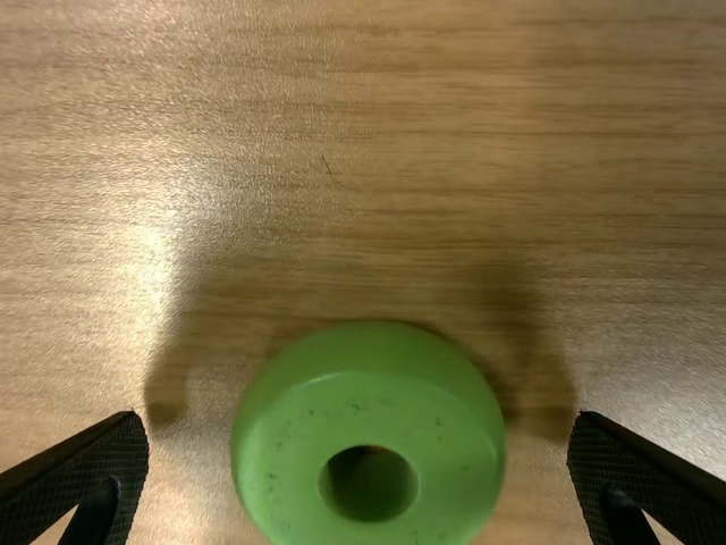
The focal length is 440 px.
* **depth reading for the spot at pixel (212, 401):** 9.7 cm.
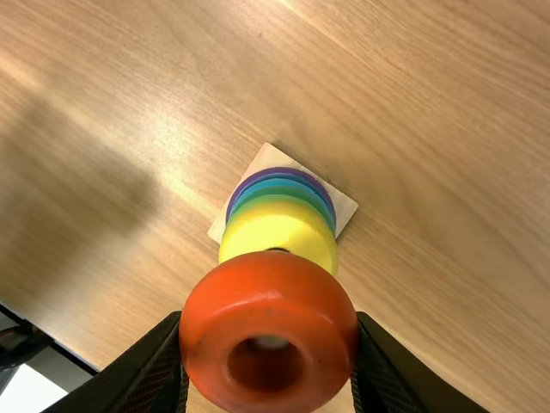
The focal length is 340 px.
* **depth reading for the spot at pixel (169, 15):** 25.2 cm.
